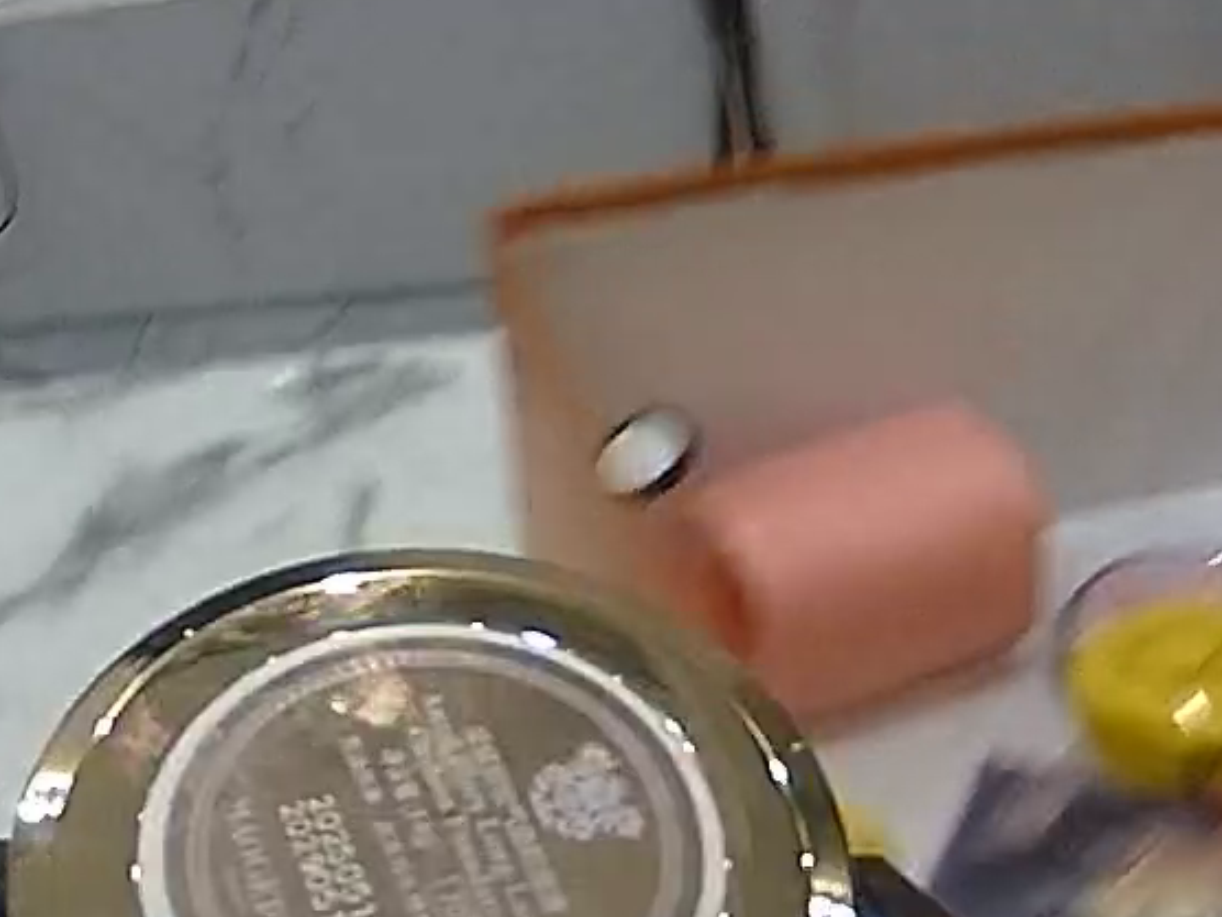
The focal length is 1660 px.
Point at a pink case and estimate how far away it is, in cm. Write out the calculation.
Position in the image: (871, 553)
Opposite edges: (825, 435), (913, 697)
Apparent size = sqrt((913 - 825)^2 + (697 - 435)^2) = 276 px
Real size ≈ 6.3 cm
Depth = focal length * real size / apparent size = 1660 * 6.3 / 276 = 37.9 cm
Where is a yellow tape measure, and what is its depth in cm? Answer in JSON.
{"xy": [1212, 685], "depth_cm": 30.1}
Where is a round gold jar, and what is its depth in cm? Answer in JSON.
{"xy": [431, 904], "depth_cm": 11.7}
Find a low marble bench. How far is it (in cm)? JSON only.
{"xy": [135, 69], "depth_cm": 138.4}
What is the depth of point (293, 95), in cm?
139.3
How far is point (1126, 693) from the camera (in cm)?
30.7
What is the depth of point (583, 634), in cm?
13.2
